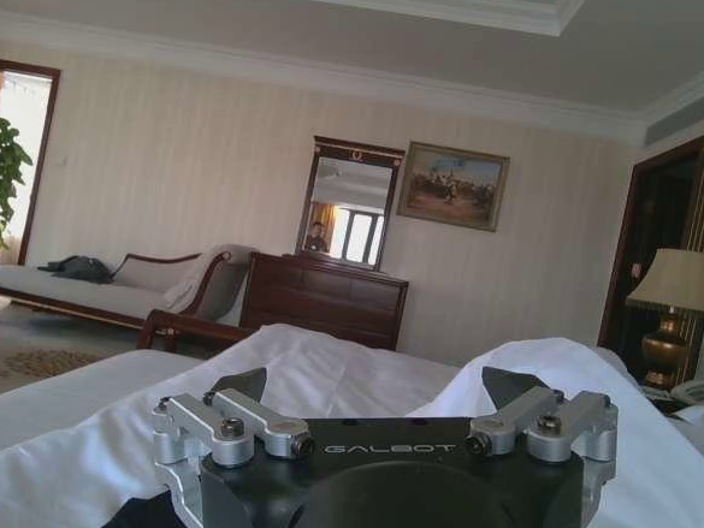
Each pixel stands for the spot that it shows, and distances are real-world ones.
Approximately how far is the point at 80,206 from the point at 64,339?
126.9 cm

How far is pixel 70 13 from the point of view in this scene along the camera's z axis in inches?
146.80

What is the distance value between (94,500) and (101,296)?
308.5cm

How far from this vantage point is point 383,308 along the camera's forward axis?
129.96 inches

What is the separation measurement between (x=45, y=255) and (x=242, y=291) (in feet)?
5.868

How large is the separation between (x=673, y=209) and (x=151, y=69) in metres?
4.122

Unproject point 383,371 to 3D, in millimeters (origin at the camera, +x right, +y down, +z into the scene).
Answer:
(95, 330, 1458)

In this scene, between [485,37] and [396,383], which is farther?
[485,37]

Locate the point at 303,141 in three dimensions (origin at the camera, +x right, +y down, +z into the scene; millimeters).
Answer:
(-390, -987, 3819)

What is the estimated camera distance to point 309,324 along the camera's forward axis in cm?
333.3

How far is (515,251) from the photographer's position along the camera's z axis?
3.676m

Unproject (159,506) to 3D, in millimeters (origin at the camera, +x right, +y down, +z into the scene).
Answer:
(-193, 244, 469)

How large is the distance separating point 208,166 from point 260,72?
87.1 centimetres

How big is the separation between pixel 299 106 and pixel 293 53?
1.296ft

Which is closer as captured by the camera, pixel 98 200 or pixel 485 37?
pixel 485 37

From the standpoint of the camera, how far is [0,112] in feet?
14.260

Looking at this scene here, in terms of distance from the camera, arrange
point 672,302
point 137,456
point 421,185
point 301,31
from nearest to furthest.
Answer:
point 137,456 < point 672,302 < point 301,31 < point 421,185

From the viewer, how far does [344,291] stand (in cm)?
332.4

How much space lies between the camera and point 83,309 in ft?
10.595

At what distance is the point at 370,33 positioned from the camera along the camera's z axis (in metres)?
3.144

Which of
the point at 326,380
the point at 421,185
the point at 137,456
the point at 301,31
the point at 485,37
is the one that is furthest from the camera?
the point at 421,185

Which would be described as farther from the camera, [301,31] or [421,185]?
[421,185]

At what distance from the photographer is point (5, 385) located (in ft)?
7.490
